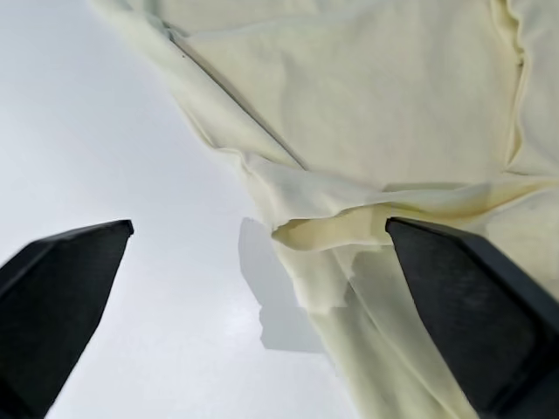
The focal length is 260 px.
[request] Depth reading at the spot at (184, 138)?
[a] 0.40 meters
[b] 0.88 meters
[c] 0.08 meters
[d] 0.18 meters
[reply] [d] 0.18 meters
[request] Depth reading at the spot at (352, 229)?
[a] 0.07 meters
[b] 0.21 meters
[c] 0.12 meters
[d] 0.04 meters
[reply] [c] 0.12 meters
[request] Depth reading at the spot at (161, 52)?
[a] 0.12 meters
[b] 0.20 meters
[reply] [b] 0.20 meters
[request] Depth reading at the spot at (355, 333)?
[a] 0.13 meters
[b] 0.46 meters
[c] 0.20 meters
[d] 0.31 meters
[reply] [a] 0.13 meters
